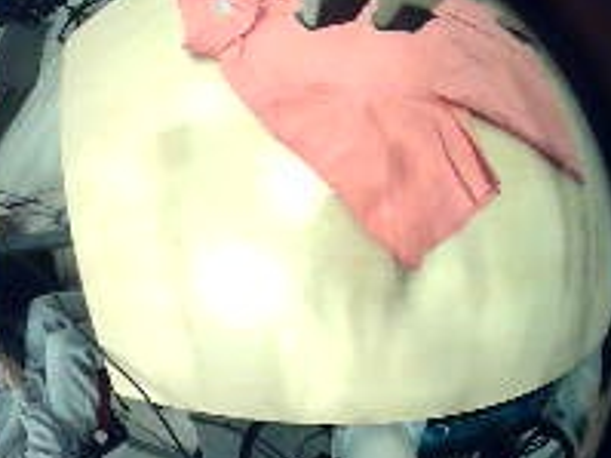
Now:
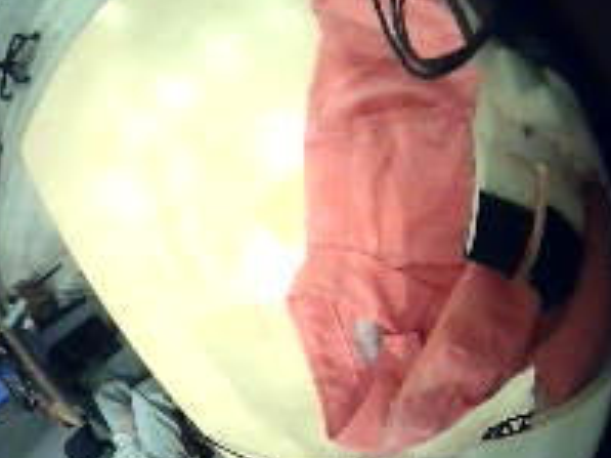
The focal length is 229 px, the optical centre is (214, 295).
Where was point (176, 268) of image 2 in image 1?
[135, 105]
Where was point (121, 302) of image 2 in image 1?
[77, 150]
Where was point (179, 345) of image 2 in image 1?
[107, 189]
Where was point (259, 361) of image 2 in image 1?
[173, 195]
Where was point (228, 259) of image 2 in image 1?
[177, 92]
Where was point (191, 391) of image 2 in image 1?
[99, 259]
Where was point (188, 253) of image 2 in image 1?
[149, 91]
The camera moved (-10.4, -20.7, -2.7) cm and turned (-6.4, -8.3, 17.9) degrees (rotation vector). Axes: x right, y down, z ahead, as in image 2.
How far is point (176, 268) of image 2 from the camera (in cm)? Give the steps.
In image 1: (135, 105)
Lens distortion: too large to triangulate
Depth ~ 25.5 cm
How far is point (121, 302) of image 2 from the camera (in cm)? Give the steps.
In image 1: (77, 150)
Lens distortion: too large to triangulate
Depth ~ 33.5 cm
